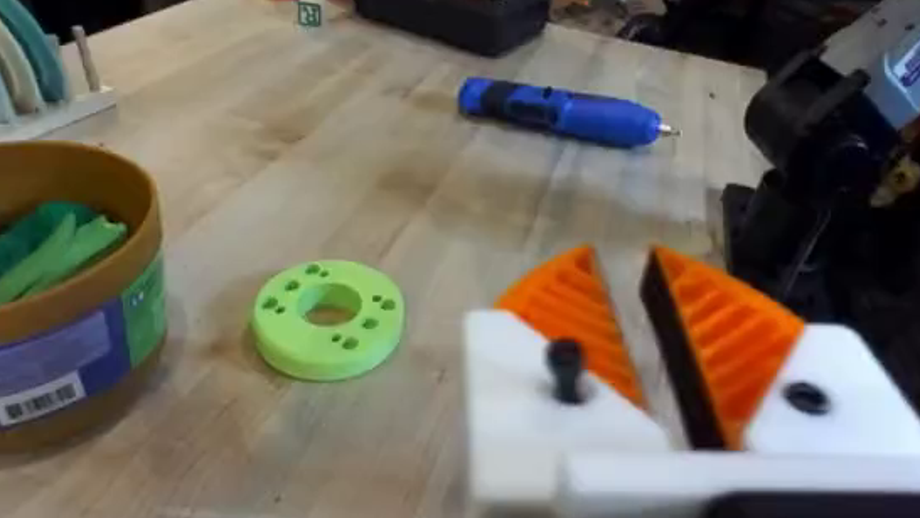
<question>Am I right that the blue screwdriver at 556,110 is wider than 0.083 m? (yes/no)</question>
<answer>no</answer>
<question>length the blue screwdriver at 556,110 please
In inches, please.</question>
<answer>9.5 in</answer>
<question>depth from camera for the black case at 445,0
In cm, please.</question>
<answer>77.2 cm</answer>
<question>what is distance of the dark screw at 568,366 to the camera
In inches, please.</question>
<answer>4.2 in</answer>
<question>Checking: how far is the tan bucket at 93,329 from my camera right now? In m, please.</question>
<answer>0.266 m</answer>
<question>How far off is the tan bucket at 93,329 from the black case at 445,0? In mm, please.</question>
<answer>620 mm</answer>
